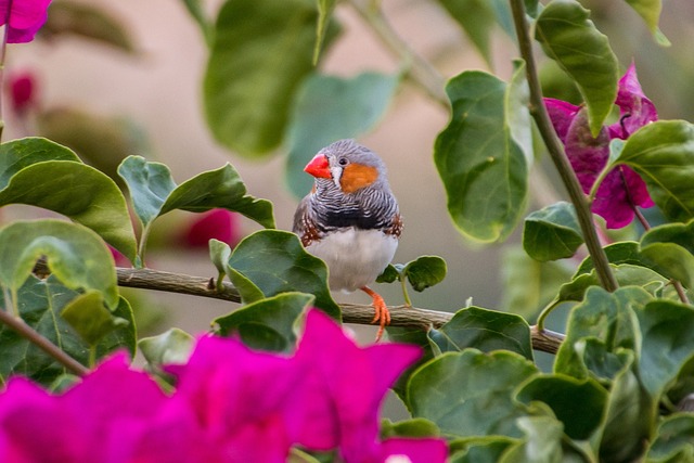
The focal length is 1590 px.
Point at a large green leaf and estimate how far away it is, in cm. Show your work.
Pixel: (482, 157)
Edges: (475, 73), (488, 240)
Size in the image = √((488 - 475)² + (240 - 73)²) = 168 px
Real size ≈ 5.8 cm
Depth = focal length × real size / size in the image = 1590 × 5.8 / 168 = 54.9 cm
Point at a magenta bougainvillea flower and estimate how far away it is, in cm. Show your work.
Pixel: (596, 151)
Edges: (614, 227), (629, 66)
Size in the image = √((629 - 614)² + (227 - 66)²) = 162 px
Real size ≈ 6.4 cm
Depth = focal length × real size / size in the image = 1590 × 6.4 / 162 = 62.8 cm
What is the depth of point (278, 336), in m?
0.483
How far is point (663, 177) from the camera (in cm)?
56.4
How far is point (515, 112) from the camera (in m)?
0.528
